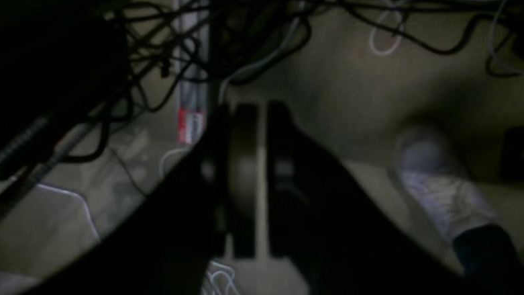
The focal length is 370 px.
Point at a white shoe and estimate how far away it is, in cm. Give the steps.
Location: (431, 171)
Edge pixels: (403, 130), (468, 229)
Apparent size = sqrt((468 - 403)^2 + (229 - 130)^2) = 118 px
Physical size: about 20.6 cm
Depth = focal length * physical size / apparent size = 370 * 20.6 / 118 = 64.6 cm
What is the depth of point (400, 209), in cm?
80.7
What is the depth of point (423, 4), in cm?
59.3
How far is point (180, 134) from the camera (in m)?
0.740
